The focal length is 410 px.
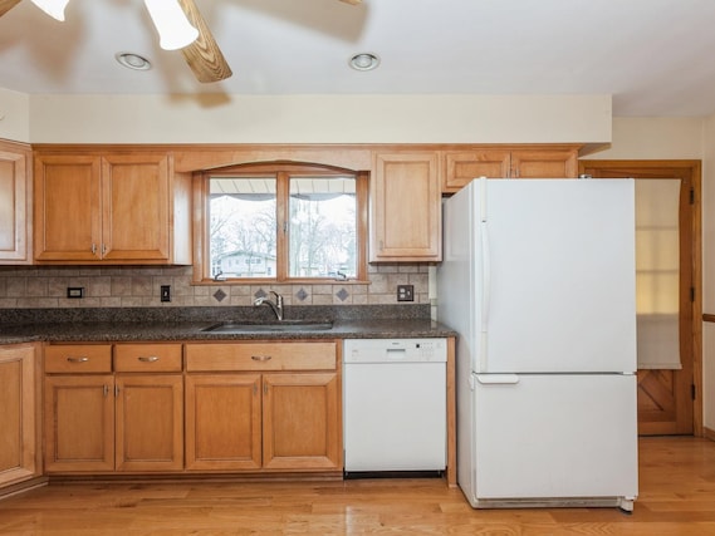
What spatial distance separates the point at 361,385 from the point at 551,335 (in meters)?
1.03

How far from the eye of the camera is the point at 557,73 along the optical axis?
230 cm

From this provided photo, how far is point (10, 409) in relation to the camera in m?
2.14

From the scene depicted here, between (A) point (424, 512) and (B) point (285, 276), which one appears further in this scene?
(B) point (285, 276)

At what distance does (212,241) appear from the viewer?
9.52 feet

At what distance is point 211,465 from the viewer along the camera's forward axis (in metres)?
2.27

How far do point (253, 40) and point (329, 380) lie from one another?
5.93 ft

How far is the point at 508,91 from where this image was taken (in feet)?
8.24

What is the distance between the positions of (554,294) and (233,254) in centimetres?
208

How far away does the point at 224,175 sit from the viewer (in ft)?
9.44

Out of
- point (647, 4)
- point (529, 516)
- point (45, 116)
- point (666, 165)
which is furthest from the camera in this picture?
point (666, 165)

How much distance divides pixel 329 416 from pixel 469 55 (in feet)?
6.84

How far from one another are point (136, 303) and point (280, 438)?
56.1 inches

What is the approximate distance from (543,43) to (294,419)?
236 centimetres

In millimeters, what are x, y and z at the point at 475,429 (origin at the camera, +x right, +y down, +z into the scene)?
(593, 815, 2048)

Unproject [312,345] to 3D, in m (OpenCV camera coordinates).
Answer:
(-0.26, 0.44, 2.30)

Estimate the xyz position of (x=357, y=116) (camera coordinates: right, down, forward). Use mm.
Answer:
(-1, -955, 2547)

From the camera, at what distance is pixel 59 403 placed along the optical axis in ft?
7.38

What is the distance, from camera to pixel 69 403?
7.38ft

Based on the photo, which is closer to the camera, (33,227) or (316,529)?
(316,529)

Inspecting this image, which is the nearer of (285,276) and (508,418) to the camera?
(508,418)

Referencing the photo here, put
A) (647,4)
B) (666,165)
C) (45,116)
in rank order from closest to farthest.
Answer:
(647,4)
(45,116)
(666,165)

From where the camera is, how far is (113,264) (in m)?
2.52
